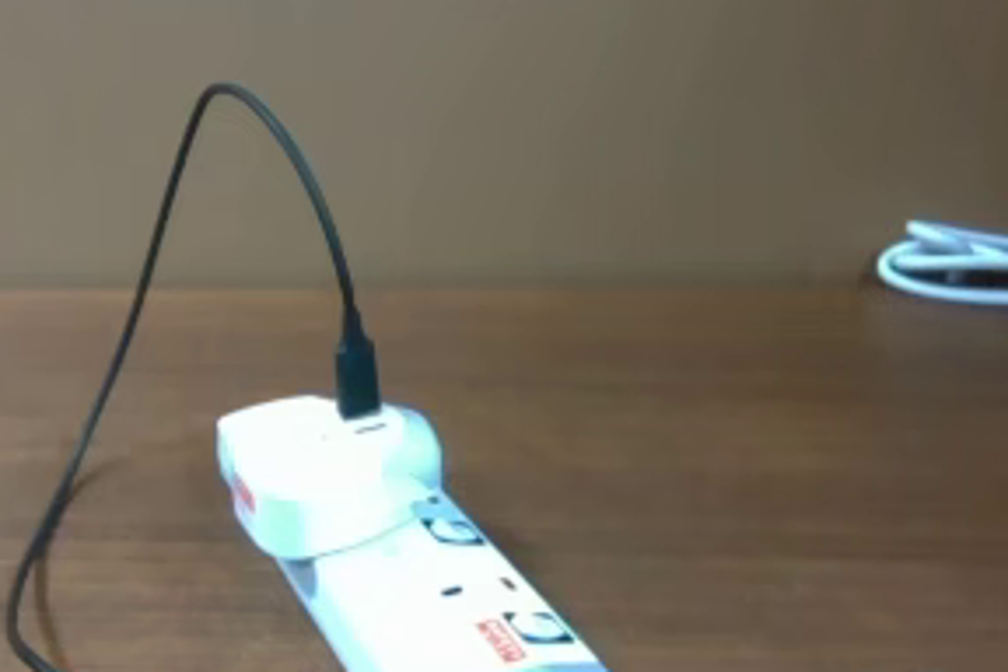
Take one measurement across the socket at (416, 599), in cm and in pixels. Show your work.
Physical size ≈ 6.6 cm
Opposite edges: (335, 654), (495, 547)
Size in the image = √((495 - 335)² + (654 - 547)²) = 192 px
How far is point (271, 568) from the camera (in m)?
0.414
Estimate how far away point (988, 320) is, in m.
0.604
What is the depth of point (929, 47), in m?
0.603
